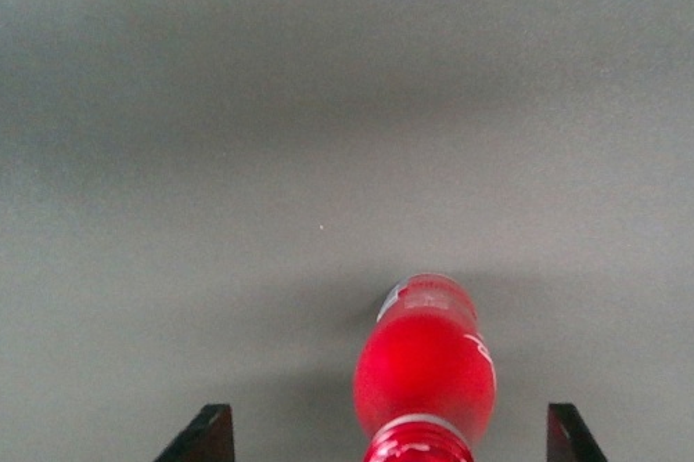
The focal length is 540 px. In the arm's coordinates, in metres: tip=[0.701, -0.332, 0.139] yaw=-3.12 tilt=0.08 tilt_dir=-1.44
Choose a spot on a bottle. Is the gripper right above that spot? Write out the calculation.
Bottle: pixel (425, 371)
Spot straight below the gripper: (384, 413)
Gap right in the image ≈ 0.012 m
Gap up in the image ≈ 0.012 m
Image right, in the arm's axes = (cos(yaw), sin(yaw)) = (cos(-3.12), sin(-3.12)) = (-1.000, -0.022)
Image up, in the arm's axes = (-sin(yaw), cos(yaw)) = (0.022, -1.000)
Move = gap right × image right + gap up × image up = 0.012 × (-1.000, -0.022) + 0.012 × (0.022, -1.000) = (-0.012, -0.012) m
Target = tip + move = (0.701, -0.332) + (-0.012, -0.012) = (0.689, -0.344) m
Length of the move = √((-0.012)² + (-0.012)²) = 0.017 m
Lined up (within 0.02 m)? 0.017 < 0.02, so yes
